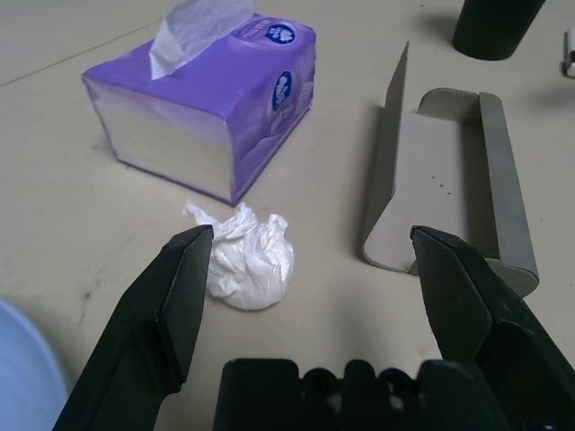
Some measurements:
### If I'm looking through this camera, how far away is the spot at 46,305?
1. 17.3 cm
2. 27.4 cm
1. 17.3 cm

### how far is the spot at 145,294 from the crumpled white tissue wad near 247,261 in real life
1. 3.0 cm
2. 1.9 cm
3. 7.7 cm
4. 4.8 cm
3. 7.7 cm

### Okay, how far behind the spot at 200,145 does the spot at 372,136 sit?
1. 7.3 cm
2. 3.5 cm
1. 7.3 cm

